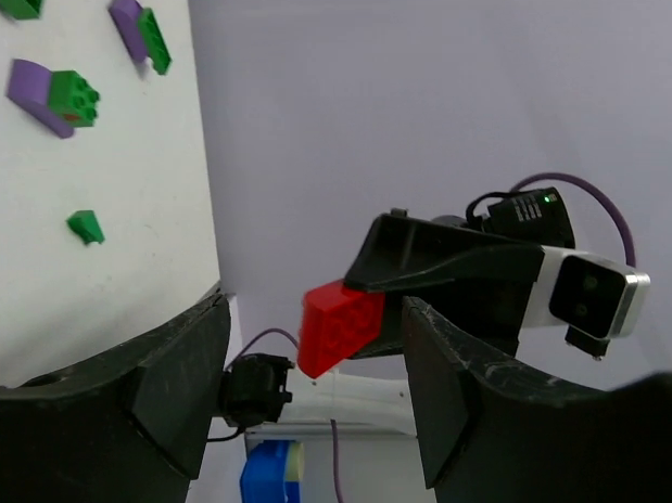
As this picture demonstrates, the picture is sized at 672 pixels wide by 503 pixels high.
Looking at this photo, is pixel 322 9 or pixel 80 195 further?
pixel 322 9

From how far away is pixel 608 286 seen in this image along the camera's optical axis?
0.247 m

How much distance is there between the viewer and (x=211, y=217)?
2.440ft

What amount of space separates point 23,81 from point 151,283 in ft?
0.867

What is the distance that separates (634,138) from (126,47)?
2.629ft

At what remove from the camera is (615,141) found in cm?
74.5

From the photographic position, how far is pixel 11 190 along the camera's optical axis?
31.0 centimetres

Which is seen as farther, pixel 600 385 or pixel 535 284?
pixel 600 385

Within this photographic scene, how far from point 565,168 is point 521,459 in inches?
32.23

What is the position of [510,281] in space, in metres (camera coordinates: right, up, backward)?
(0.107, -0.018, -0.263)

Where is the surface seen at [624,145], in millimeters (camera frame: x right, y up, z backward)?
(504, 185, -746)

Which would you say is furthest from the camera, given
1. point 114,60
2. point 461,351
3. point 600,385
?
point 600,385

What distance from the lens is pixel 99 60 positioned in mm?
425

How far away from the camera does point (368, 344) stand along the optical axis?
22.4 centimetres

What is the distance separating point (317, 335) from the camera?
183mm

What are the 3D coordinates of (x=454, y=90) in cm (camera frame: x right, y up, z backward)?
(20.4, 27.8, -73.9)

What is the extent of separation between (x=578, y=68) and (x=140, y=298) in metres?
0.767

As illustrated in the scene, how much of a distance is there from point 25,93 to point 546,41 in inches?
29.28

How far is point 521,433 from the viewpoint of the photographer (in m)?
0.055

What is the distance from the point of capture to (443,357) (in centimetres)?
9.2

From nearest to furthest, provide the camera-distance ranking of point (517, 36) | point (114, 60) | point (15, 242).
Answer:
point (15, 242) < point (114, 60) < point (517, 36)

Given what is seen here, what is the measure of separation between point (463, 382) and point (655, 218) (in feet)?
2.927
